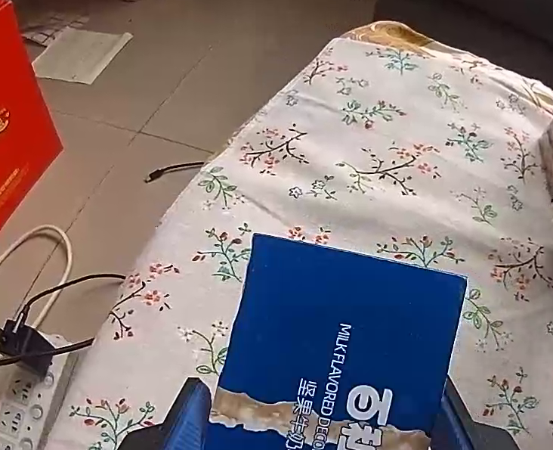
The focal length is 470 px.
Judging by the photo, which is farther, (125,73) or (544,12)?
(125,73)

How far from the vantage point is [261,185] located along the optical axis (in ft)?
1.076

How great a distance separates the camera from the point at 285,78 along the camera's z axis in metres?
0.809

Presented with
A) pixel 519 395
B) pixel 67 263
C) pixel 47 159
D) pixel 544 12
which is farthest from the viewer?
pixel 47 159

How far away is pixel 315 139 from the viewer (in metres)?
0.357

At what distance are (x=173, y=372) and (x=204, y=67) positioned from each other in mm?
692

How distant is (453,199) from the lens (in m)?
0.327

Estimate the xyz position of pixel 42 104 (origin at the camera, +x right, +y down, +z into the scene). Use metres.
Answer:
(-0.348, -0.184, 0.617)

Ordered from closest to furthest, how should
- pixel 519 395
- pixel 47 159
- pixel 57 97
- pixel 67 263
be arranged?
pixel 519 395 < pixel 67 263 < pixel 47 159 < pixel 57 97

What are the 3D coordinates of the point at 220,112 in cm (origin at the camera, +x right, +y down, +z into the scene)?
(-9.4, -18.7, 75.5)

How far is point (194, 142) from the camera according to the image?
0.716m

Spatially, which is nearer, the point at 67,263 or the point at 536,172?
the point at 536,172

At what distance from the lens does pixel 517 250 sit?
297mm

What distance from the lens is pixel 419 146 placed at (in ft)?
1.151

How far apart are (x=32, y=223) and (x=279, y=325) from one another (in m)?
0.630

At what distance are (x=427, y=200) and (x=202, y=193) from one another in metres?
0.160

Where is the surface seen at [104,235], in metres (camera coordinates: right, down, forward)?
(-0.237, 0.011, 0.614)

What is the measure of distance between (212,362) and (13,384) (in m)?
0.374

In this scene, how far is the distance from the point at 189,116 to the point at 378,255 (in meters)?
0.535

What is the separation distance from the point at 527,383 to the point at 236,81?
27.41 inches

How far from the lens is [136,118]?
746mm

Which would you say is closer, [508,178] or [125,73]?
[508,178]

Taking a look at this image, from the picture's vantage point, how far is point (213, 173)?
336 millimetres
